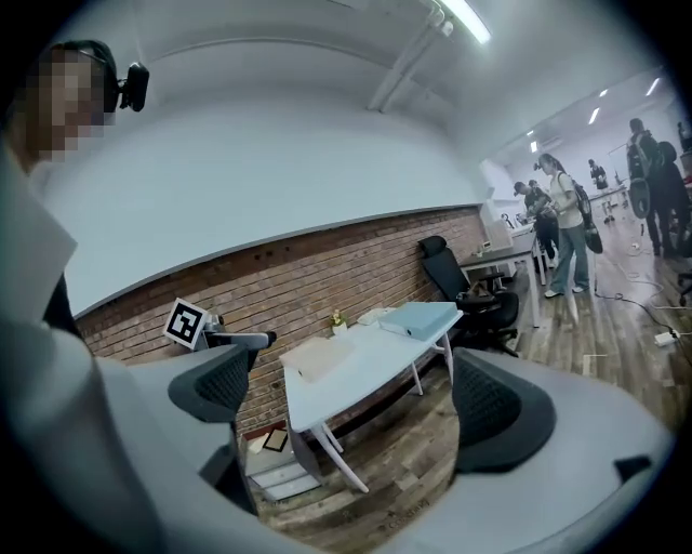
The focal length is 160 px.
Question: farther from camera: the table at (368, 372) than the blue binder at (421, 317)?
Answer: no

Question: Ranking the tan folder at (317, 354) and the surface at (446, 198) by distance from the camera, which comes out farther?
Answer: the surface at (446, 198)

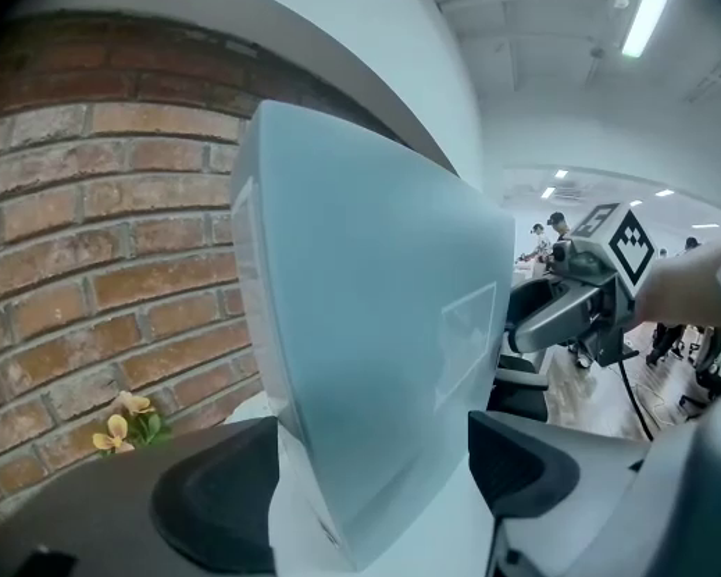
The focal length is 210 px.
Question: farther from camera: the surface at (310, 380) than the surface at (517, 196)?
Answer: no

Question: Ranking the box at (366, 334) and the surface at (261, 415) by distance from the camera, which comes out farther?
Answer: the surface at (261, 415)

